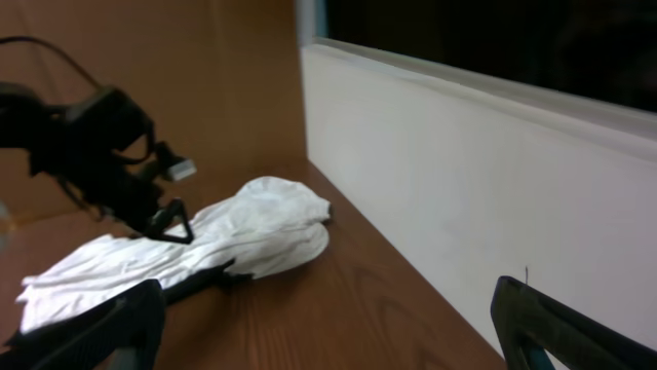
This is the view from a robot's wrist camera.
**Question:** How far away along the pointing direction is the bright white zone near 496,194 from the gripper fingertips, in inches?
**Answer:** Moving straight along its axis, the tool tip reaches the level of the bright white zone near 496,194 after 12.8 inches.

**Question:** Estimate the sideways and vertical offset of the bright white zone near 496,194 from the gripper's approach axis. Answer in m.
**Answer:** To line the gripper up with the bright white zone near 496,194 in its own frame, it should move 0.225 metres right and 0.126 metres down.

